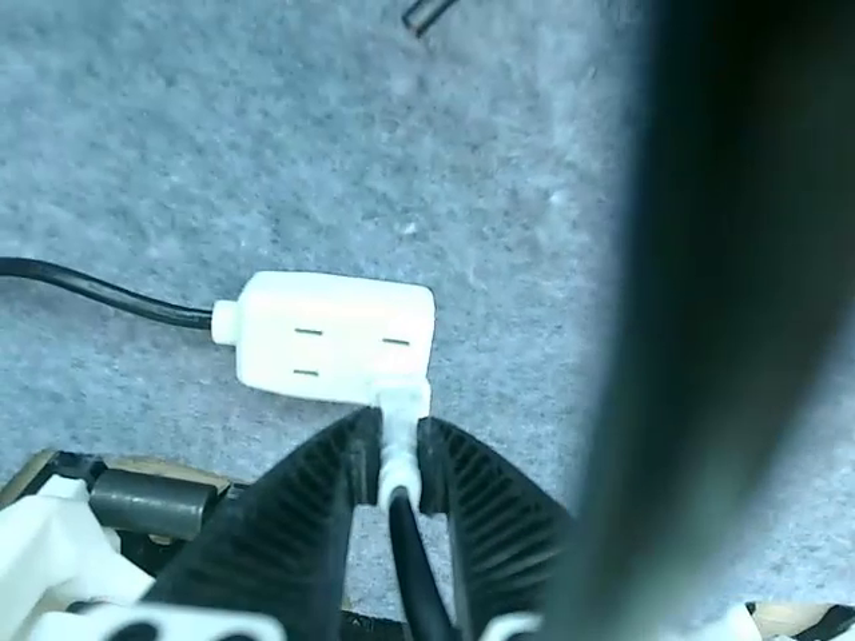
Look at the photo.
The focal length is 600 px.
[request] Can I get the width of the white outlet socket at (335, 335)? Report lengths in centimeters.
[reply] 3.3 cm.
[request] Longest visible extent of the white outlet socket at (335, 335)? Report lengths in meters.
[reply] 0.058 m.
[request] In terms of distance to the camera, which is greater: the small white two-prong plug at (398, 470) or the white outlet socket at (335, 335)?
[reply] The white outlet socket.
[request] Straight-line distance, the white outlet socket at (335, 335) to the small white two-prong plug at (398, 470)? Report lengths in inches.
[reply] 1.8 in.
